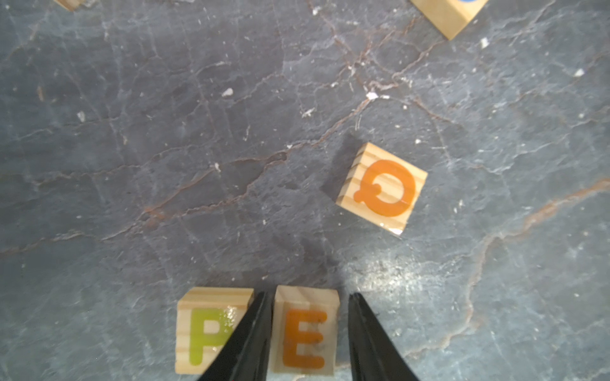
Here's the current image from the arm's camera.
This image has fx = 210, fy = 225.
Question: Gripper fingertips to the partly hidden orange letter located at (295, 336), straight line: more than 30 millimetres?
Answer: Nope

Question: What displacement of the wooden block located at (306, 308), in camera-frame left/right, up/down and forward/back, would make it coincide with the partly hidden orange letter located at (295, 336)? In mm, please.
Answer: 5 millimetres left, 11 millimetres down and 1 millimetre back

